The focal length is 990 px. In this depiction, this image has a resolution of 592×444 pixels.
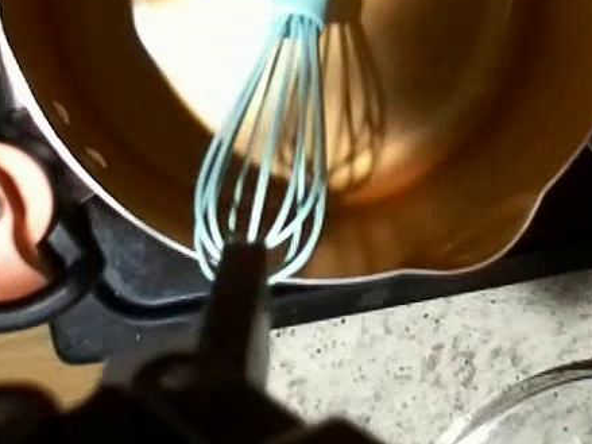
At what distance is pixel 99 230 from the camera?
13.28 inches

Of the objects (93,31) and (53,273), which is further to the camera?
(93,31)

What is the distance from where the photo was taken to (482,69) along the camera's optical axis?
46.7 cm

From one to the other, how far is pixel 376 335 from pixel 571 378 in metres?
0.123

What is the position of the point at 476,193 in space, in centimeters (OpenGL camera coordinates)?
(7.6, 1.2, -41.0)

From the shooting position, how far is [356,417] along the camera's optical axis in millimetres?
589

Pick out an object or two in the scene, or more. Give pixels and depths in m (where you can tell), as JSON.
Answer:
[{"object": "whisk", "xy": [302, 3]}, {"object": "round pot", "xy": [576, 3], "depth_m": 0.404}]

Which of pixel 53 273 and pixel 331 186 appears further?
pixel 331 186

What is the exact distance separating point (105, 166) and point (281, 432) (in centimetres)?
26.9

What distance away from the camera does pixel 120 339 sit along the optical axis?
497 millimetres

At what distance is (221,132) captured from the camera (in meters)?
0.431

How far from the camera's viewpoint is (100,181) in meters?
0.337

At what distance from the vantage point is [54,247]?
1.036 ft

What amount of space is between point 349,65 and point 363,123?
2.8 centimetres

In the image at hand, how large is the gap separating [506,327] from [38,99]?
34.6cm

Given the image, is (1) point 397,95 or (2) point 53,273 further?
(1) point 397,95

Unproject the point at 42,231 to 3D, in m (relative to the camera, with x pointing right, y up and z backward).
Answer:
(-0.078, -0.003, -0.311)

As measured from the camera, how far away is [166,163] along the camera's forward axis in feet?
1.466
